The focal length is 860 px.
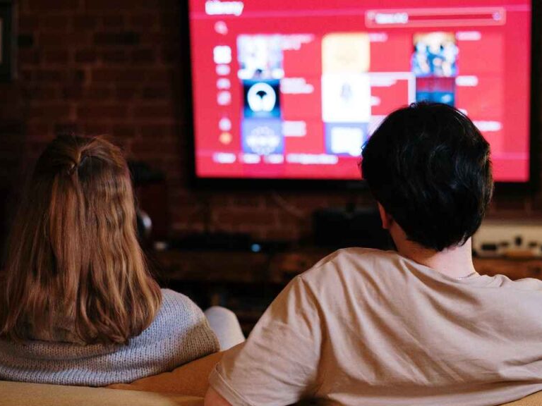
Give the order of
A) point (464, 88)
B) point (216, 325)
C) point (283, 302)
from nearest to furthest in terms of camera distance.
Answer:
point (283, 302), point (216, 325), point (464, 88)

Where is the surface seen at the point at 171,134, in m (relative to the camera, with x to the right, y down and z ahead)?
(-0.51, -0.35, 4.38)

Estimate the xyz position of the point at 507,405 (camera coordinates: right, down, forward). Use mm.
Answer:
(359, 309, 1305)

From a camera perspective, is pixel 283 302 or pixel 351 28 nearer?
pixel 283 302

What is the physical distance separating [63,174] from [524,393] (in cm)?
87

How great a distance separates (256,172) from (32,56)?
1.37m

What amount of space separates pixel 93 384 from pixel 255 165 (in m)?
2.68

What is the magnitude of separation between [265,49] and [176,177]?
32.5 inches

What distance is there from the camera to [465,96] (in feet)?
12.6

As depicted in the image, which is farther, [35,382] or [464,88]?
[464,88]

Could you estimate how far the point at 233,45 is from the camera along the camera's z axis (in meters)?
4.08

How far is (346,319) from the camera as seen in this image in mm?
1290

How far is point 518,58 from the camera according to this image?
3.78 m

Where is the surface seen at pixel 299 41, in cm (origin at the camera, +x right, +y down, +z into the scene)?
(13, -75, 400)

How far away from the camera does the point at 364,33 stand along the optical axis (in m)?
3.93

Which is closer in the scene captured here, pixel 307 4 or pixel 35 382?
pixel 35 382

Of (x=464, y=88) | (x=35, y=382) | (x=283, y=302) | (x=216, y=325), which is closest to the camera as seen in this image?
(x=283, y=302)

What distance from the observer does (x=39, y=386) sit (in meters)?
1.35

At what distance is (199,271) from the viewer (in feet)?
13.0

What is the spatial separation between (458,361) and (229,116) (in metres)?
2.96

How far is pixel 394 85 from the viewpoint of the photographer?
3.93 m

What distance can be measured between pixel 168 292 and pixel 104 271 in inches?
6.0

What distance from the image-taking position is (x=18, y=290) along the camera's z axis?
155 cm
